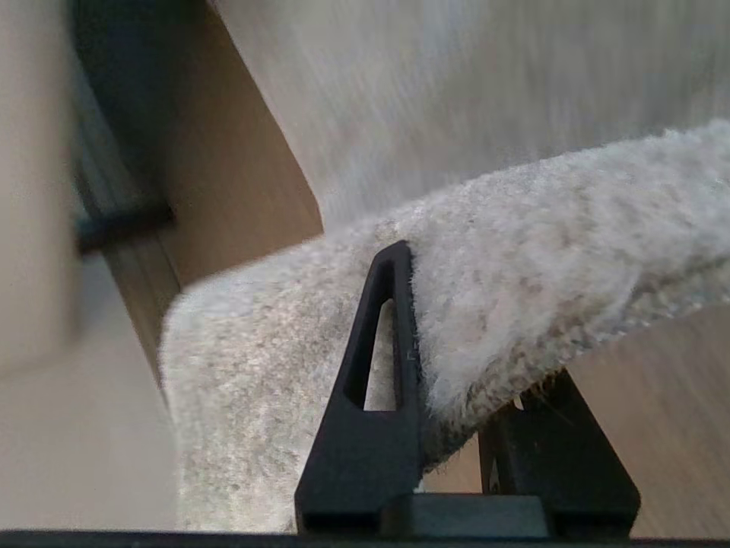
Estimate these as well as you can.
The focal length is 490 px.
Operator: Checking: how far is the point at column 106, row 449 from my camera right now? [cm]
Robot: 61.9 centimetres
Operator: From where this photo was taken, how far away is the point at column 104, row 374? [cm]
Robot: 65.8 centimetres
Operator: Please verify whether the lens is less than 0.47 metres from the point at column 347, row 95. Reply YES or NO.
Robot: YES
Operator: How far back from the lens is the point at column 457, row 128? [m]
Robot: 0.231 metres
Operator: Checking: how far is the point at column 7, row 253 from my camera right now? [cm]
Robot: 38.2 centimetres
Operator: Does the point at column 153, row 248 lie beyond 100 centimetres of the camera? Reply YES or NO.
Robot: NO
